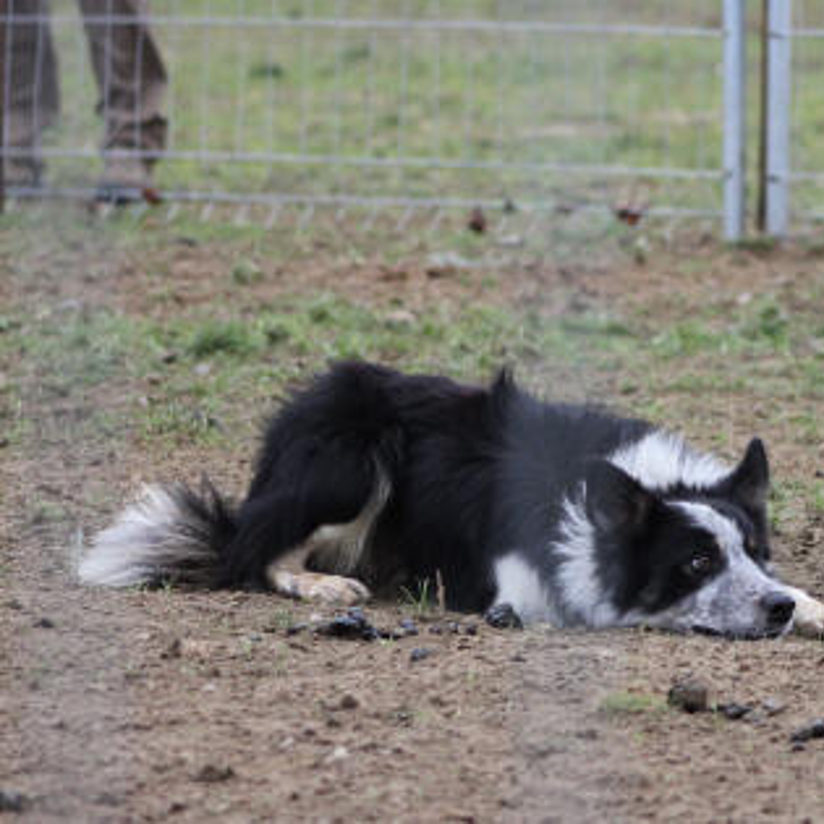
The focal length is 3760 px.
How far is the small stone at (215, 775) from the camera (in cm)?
691.4
